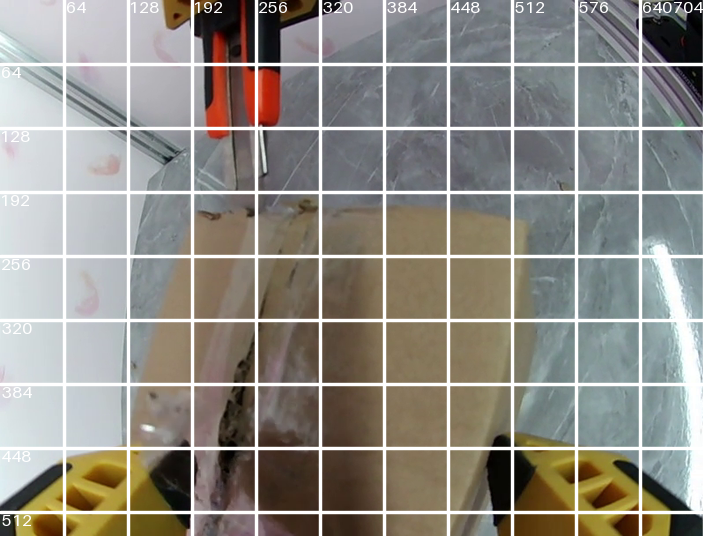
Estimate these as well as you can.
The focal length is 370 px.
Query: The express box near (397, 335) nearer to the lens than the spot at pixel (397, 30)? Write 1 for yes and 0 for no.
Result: 1
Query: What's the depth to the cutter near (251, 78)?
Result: 11.1 cm
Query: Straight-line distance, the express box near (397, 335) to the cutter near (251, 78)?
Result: 9.6 cm
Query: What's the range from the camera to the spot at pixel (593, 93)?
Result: 22.6 cm
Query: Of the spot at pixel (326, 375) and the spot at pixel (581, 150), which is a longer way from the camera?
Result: the spot at pixel (581, 150)
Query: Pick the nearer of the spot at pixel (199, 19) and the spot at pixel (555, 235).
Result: the spot at pixel (199, 19)
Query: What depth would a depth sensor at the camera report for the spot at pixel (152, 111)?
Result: 53.8 cm
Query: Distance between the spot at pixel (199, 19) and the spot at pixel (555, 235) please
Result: 24.4 cm
